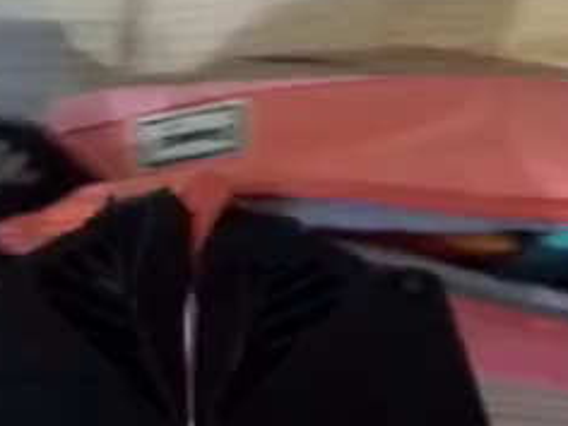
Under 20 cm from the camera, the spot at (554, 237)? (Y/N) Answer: N
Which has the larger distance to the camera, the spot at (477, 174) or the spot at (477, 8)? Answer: The spot at (477, 8)
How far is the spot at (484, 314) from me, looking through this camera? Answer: About 26.0 cm
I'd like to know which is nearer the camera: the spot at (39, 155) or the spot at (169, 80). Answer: The spot at (39, 155)
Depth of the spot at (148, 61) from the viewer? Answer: About 31.6 cm
